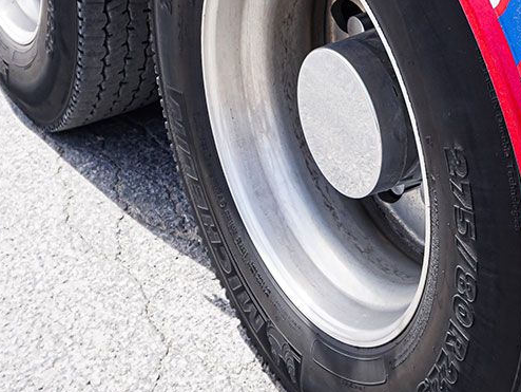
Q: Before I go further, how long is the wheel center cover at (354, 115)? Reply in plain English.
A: At full length, the wheel center cover at (354, 115) measures close to 0.22 m.
